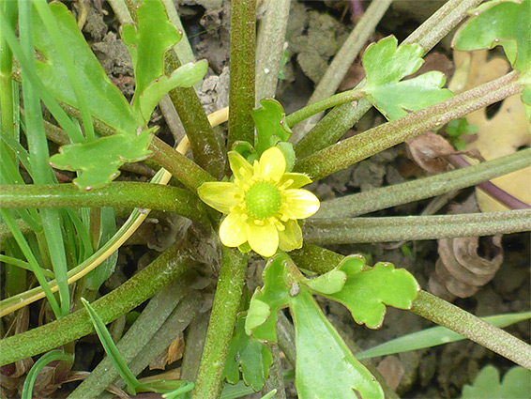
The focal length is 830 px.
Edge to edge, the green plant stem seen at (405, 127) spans two millimetres.
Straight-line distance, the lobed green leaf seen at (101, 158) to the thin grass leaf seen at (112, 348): eighteen millimetres.
